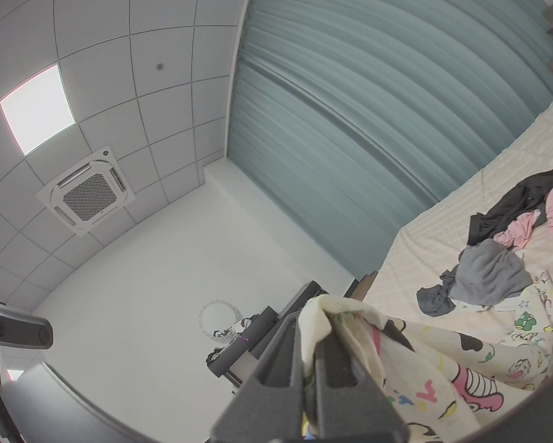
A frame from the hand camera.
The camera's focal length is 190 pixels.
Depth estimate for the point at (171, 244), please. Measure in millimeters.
2669mm.
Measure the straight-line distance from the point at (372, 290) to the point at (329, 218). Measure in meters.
1.320m.
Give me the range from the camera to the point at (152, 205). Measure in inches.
105.5in.
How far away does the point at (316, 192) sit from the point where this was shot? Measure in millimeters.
2179mm.
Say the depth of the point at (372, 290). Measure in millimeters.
1028mm.
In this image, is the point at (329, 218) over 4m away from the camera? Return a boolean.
False
